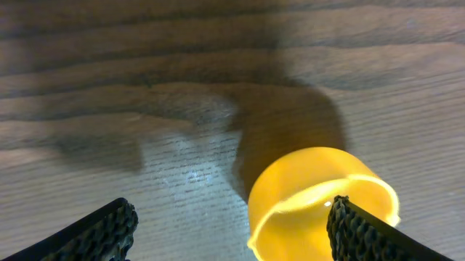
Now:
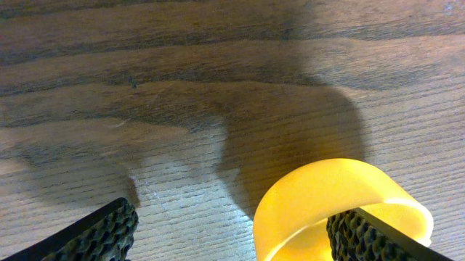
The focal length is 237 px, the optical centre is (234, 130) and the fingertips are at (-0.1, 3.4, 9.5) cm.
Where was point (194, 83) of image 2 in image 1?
[198, 84]
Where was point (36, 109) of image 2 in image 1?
[70, 105]
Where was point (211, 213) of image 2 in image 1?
[212, 197]
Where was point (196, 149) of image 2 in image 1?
[199, 140]
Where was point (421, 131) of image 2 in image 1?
[394, 126]
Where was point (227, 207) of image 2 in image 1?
[226, 192]
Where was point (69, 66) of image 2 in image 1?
[97, 70]
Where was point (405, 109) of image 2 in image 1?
[379, 106]
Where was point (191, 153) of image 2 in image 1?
[195, 143]
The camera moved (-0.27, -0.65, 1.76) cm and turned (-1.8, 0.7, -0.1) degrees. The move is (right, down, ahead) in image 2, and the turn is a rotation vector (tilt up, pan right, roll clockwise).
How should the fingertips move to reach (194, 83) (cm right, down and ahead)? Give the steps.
Same point in image 1: (198, 84)
Lens distortion: small
Without the rotation = (198, 84) rotated by (1.8, -0.7, 0.1) degrees = (195, 76)
Disparity in y = 76 − 83 = -7 px, too small to triangulate
Depth by eye ≈ 8.4 cm
Right of the camera = (x − centre x) × depth / focal length = (194 − 234) × 8.4 / 237 = -1.4 cm
Down from the camera = (y − centre y) × depth / focal length = (83 − 130) × 8.4 / 237 = -1.7 cm
From the fingertips = (right, down, depth) − fingertips = (-1.4, -1.7, 8.4) − (-0.1, 3.4, 9.5) = (-1.3, -5.1, -1.1) cm
Is that point where the fingertips would close? no
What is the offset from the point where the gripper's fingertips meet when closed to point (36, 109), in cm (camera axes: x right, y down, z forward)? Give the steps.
Same point in image 1: (70, 105)
Lens distortion: small
Without the rotation = (70, 105) rotated by (1.8, -0.7, 0.1) degrees = (65, 97)
Disparity in x = 65 − 36 = 29 px
Pixels from centre = 65 − 234 = -169 px
Depth = (focal length × move right − pixels from centre × move ahead) / disparity = (237 × (-0.27) − (-169) × 1.76) / 29 = (-63.99 − (-297.44)) / 29 = 233.45 / 29 = 8.0 cm
Right of the camera = (x − centre x) × depth / focal length = (36 − 234) × 8.0 / 237 = -6.7 cm
Down from the camera = (y − centre y) × depth / focal length = (109 − 130) × 8.0 / 237 = -0.7 cm
From the fingertips = (right, down, depth) − fingertips = (-6.7, -0.7, 8.0) − (-0.1, 3.4, 9.5) = (-6.6, -4.1, -1.5) cm
Is that point where the fingertips would close? no
